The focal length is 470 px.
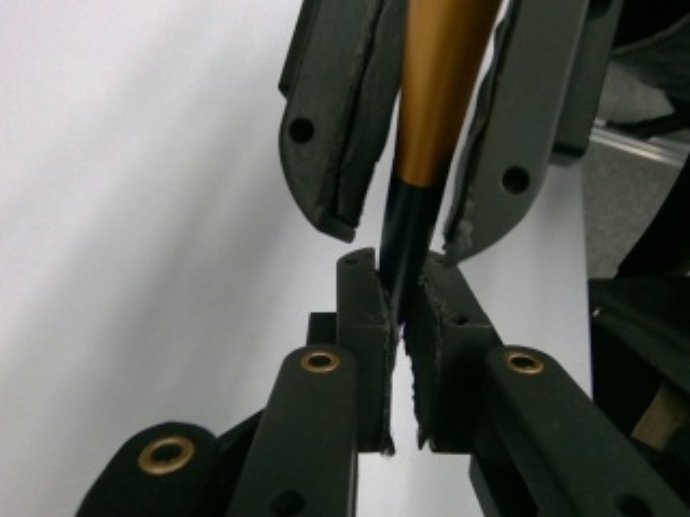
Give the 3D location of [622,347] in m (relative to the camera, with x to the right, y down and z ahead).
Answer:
(0.205, 0.066, 0.342)

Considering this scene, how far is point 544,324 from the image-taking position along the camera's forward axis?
22.3 centimetres

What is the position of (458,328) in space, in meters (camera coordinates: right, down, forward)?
(0.020, 0.012, 0.082)

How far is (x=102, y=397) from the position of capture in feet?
0.593

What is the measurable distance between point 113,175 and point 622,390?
0.348 m

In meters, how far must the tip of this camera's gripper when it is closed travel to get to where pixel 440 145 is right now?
0.047

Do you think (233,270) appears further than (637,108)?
No

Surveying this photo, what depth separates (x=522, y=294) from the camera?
231 mm

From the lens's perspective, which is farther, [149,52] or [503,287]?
[149,52]

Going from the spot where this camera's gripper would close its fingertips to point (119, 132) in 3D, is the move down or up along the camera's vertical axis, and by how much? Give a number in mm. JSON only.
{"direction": "up", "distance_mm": 74}

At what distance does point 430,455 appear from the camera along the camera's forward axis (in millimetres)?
187

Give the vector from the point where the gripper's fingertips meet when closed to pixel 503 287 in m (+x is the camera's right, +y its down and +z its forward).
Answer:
(0.067, 0.007, 0.118)

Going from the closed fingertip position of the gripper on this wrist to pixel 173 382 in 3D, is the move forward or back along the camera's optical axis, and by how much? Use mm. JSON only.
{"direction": "forward", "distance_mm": 74}

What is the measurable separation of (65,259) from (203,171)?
7.6 cm

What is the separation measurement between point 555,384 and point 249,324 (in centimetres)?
15.4

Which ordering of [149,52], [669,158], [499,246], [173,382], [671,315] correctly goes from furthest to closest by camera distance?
[669,158]
[671,315]
[149,52]
[499,246]
[173,382]

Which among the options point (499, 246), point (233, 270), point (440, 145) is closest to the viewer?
point (440, 145)

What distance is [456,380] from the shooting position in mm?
82

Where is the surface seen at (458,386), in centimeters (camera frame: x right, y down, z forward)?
(2.0, 2.3, 8.3)

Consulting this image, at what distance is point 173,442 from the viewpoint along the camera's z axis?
59 mm

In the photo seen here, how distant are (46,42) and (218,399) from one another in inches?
9.38

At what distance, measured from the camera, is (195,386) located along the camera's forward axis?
188mm

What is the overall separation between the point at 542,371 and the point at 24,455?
0.597 ft

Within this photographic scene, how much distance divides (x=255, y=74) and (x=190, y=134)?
0.061m

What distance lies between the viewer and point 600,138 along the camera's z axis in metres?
1.339

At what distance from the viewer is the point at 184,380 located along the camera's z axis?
188 millimetres

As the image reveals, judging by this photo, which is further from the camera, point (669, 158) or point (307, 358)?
point (669, 158)
